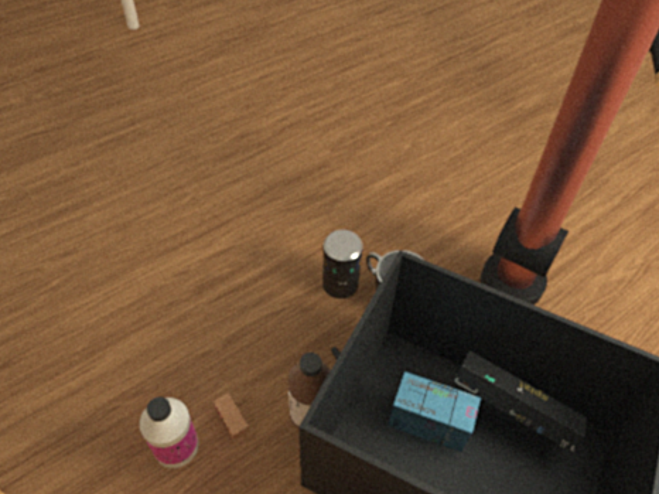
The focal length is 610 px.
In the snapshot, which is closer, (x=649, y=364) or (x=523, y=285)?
(x=649, y=364)

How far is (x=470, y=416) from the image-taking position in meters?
0.871

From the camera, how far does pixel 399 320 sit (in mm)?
1001

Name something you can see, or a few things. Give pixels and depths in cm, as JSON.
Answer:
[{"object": "can", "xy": [341, 263], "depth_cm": 100.3}, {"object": "box", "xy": [231, 416], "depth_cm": 92.8}]

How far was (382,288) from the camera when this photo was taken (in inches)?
33.05

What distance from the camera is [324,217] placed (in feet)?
3.970

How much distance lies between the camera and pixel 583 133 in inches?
30.04

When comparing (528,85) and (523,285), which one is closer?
(523,285)

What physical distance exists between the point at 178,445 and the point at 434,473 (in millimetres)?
373

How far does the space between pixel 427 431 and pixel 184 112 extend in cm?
89.8

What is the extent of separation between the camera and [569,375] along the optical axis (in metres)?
0.890

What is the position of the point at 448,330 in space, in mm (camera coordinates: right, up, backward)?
(189, -132, -954)

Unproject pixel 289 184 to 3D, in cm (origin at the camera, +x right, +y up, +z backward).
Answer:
(-8.3, 12.9, -126.3)

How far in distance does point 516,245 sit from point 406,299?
20.9cm

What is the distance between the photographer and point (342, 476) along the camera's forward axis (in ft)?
2.517

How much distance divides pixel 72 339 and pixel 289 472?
42.9 centimetres

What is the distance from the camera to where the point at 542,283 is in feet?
3.539
